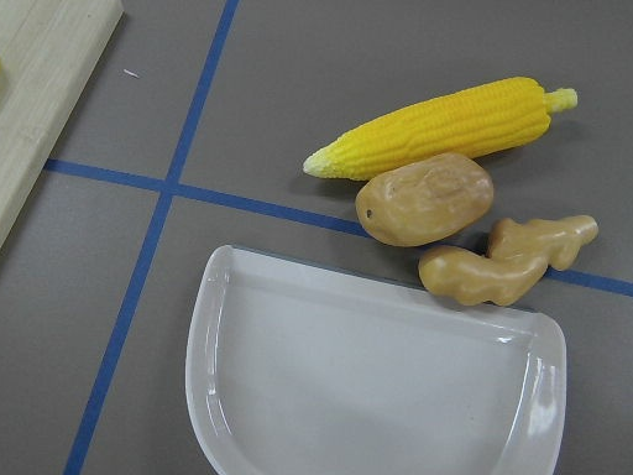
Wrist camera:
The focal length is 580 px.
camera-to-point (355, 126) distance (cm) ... 45.5
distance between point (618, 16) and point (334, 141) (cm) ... 29.2
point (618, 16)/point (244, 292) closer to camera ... point (244, 292)
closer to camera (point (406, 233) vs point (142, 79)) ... point (406, 233)
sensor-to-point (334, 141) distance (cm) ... 41.7
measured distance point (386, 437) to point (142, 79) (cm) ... 32.8
